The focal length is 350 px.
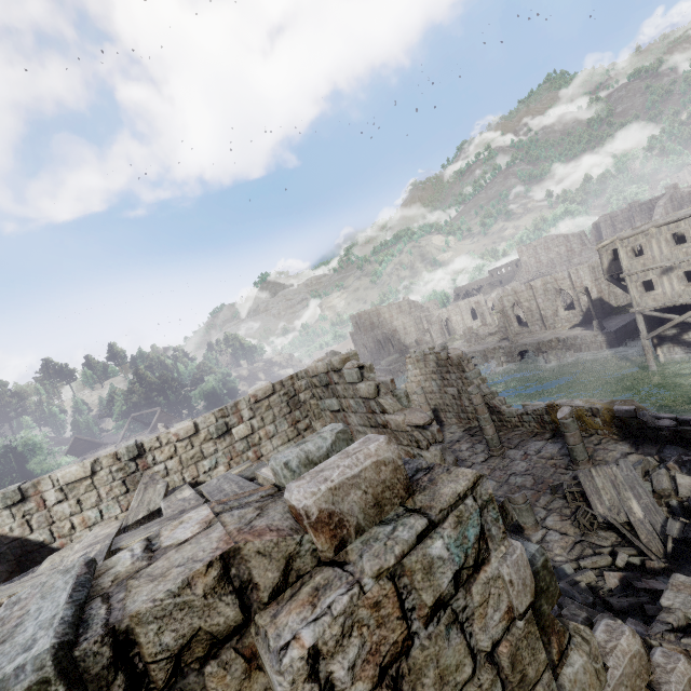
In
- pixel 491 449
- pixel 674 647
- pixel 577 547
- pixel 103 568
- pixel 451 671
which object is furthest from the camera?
pixel 491 449

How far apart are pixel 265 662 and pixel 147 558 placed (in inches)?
28.9

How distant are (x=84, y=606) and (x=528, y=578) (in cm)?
209

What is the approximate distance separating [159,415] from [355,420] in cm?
4980

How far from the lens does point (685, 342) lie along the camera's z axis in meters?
26.6

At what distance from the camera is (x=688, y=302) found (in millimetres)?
24047

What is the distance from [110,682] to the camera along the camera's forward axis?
1.19m

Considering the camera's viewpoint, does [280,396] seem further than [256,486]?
Yes

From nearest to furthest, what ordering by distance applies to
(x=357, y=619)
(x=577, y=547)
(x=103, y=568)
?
(x=357, y=619), (x=103, y=568), (x=577, y=547)

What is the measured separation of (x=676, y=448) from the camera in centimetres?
1181

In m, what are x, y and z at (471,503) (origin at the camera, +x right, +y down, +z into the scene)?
(0.64, 0.80, 1.75)

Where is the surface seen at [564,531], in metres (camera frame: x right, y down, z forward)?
(6.35, 5.41, 10.03)

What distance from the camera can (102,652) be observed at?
1193mm

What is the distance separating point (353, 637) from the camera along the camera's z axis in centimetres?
134

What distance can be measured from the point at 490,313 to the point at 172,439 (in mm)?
58850

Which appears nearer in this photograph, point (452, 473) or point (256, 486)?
point (452, 473)

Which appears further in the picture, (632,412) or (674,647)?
(632,412)

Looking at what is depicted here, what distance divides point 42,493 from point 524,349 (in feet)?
147

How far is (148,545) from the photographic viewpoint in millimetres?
1771

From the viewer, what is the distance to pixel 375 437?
6.33ft

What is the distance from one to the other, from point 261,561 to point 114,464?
32.3 feet

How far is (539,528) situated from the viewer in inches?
412

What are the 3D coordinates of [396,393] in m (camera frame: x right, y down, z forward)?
(1.32, 1.24, 8.88)
